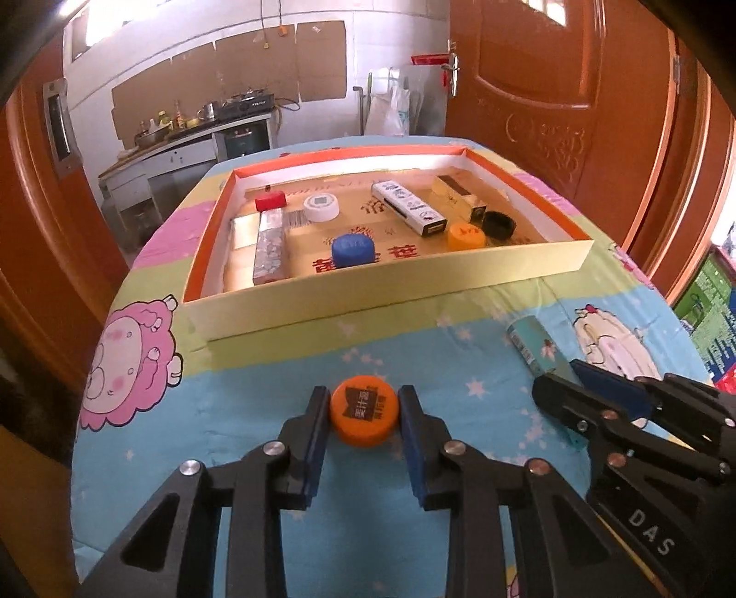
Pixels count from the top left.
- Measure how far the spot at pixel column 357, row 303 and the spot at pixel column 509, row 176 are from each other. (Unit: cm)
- about 24.0cm
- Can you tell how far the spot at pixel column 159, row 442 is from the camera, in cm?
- about 10.6cm
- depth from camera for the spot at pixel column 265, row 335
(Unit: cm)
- about 15.2cm
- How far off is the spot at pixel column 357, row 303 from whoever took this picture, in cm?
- about 15.8cm
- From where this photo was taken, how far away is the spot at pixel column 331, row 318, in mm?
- about 160mm
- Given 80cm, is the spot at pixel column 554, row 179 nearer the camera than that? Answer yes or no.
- yes
